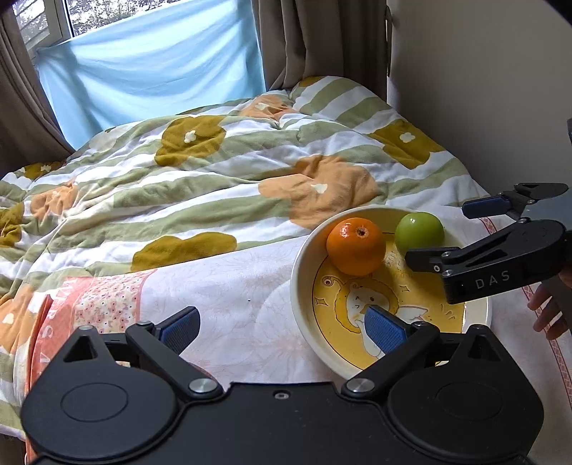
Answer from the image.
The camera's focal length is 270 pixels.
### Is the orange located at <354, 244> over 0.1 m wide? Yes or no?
no

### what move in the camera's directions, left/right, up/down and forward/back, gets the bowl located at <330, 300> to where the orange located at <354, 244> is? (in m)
right by 0.019, up by 0.054 and back by 0.012

